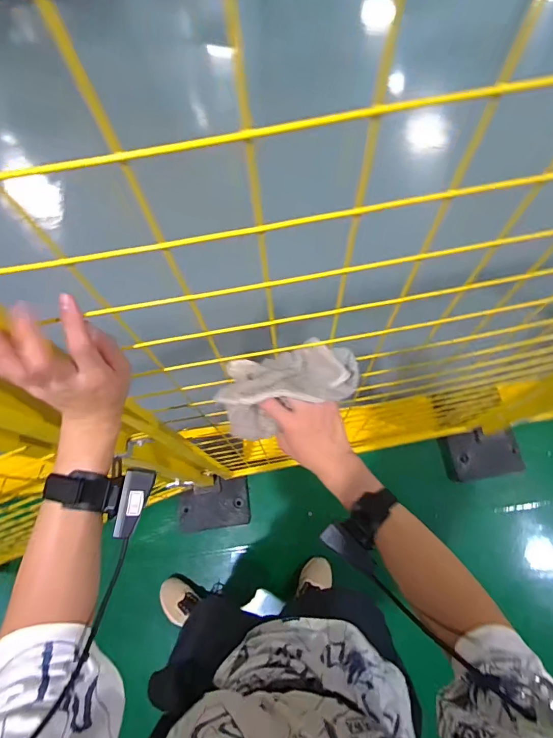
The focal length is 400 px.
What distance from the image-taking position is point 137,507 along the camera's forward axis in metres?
0.414

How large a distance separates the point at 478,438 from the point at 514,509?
315 mm

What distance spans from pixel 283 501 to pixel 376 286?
1073mm

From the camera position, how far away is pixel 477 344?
0.605m

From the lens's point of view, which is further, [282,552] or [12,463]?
[282,552]

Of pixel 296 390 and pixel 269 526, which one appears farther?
pixel 269 526

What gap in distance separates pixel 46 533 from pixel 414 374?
0.552 meters

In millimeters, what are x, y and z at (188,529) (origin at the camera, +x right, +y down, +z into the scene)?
(-295, 540, 1356)

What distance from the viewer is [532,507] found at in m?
1.385

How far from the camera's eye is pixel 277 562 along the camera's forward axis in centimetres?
135.3

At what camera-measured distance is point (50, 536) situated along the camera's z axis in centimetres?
36.9

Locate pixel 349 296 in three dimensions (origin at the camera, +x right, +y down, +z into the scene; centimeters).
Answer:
(9.2, -9.1, 51.1)

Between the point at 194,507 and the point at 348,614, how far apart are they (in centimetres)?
57.5

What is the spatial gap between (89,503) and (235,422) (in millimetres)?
177

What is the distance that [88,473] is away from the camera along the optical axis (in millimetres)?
392

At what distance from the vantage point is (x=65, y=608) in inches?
14.22

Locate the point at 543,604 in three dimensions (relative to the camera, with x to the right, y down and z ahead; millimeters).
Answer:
(941, 829, 1423)

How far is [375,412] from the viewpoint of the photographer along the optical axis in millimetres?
1271

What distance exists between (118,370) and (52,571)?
0.189 meters

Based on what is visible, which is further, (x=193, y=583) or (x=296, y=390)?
(x=193, y=583)

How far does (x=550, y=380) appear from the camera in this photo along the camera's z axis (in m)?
0.884

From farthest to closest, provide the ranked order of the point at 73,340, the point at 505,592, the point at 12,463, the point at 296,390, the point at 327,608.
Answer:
the point at 505,592 > the point at 327,608 > the point at 12,463 > the point at 296,390 > the point at 73,340

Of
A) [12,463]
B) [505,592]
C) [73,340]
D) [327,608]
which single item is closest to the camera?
[73,340]
